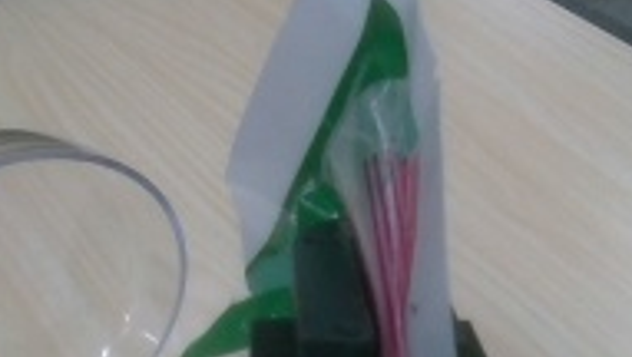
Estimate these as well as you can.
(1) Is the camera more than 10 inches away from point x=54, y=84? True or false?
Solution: true
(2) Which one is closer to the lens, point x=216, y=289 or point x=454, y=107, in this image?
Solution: point x=216, y=289
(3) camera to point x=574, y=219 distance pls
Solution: 14.7 inches
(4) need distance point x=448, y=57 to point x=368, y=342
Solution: 16.0 inches
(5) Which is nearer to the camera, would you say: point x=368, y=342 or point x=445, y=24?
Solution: point x=368, y=342
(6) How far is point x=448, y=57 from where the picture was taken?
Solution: 18.3 inches
